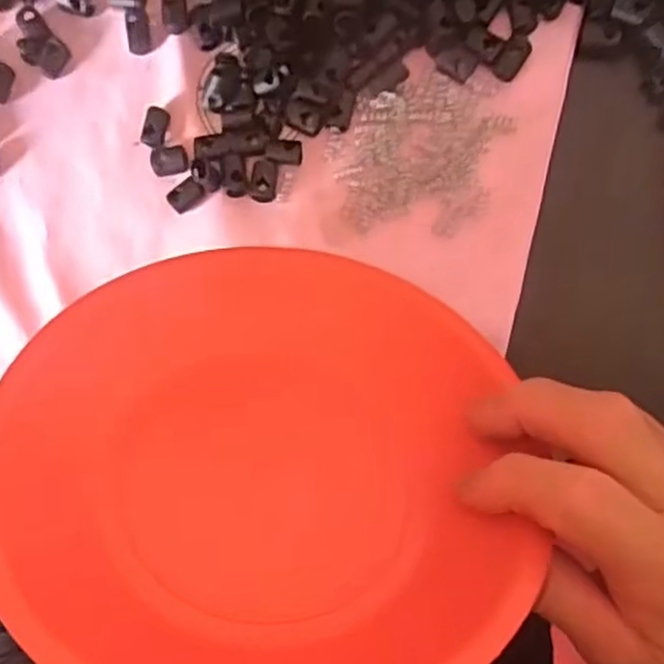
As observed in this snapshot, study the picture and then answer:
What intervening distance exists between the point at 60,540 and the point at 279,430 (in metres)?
0.10

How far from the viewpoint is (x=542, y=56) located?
31.7 cm

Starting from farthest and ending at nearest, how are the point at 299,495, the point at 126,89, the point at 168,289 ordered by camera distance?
the point at 126,89
the point at 168,289
the point at 299,495

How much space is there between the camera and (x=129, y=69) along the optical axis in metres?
0.33

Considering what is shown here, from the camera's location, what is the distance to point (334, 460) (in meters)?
0.27

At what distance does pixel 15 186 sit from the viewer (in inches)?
12.75

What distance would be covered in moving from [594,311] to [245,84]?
174mm

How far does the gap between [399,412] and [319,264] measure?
0.07 m

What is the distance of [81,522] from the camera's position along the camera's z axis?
230 millimetres

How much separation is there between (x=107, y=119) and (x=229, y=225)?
0.236 ft

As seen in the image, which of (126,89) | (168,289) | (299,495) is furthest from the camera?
(126,89)

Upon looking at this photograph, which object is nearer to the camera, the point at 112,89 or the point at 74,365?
the point at 74,365

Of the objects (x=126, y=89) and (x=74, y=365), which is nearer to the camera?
(x=74, y=365)

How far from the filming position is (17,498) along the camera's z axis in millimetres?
222

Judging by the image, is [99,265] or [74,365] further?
[99,265]

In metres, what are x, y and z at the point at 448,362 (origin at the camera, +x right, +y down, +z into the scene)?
(0.045, 0.016, 0.286)

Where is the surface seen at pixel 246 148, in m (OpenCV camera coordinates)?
(-0.038, -0.070, 0.314)

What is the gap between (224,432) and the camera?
0.28 metres

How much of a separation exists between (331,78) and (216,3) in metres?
0.06

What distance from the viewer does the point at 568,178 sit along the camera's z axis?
1.021 ft

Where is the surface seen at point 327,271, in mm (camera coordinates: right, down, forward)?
(-4, -21, 310)

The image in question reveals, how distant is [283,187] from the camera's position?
31.5 cm

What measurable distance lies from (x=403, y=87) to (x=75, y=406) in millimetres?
184
